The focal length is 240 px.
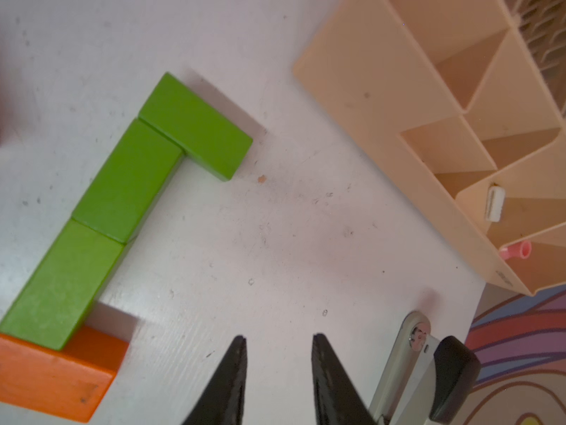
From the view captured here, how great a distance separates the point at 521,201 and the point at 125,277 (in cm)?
34.4

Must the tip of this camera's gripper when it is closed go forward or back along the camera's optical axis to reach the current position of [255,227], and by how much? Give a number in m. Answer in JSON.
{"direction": "forward", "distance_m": 0.093}

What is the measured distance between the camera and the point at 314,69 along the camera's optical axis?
0.565 feet

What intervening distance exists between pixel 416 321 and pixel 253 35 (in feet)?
0.95

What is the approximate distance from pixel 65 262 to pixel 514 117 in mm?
305

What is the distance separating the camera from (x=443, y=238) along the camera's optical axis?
0.27 meters

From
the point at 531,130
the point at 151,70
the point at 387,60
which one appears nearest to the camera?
the point at 387,60

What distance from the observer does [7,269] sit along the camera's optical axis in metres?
0.14

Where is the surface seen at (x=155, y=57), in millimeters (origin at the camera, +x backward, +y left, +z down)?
(-156, 84, -95)

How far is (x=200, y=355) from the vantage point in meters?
0.18

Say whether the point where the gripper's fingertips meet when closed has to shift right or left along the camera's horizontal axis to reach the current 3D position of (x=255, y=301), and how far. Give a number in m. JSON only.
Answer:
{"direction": "left", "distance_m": 0.022}

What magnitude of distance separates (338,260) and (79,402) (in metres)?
0.19

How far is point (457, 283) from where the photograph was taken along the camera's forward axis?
0.919 feet

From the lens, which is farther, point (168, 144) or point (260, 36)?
point (260, 36)

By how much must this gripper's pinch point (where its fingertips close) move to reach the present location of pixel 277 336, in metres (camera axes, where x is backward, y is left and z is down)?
(-0.107, 0.005, 0.048)

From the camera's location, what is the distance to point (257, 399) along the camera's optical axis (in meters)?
0.20

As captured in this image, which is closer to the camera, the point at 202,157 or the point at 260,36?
the point at 202,157

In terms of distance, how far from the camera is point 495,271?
26.1 centimetres

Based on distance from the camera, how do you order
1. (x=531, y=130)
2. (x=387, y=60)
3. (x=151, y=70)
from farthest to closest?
1. (x=531, y=130)
2. (x=151, y=70)
3. (x=387, y=60)

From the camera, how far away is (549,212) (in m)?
0.21

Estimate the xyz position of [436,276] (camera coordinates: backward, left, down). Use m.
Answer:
(-0.267, -0.172, 0.066)

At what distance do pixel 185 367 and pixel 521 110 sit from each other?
30.2 centimetres

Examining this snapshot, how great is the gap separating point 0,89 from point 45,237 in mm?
80

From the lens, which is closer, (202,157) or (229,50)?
(202,157)

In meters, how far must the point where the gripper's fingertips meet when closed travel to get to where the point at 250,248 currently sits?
0.10

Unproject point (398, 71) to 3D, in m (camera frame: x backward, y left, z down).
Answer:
(-0.133, -0.064, -0.074)

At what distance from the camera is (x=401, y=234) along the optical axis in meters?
0.24
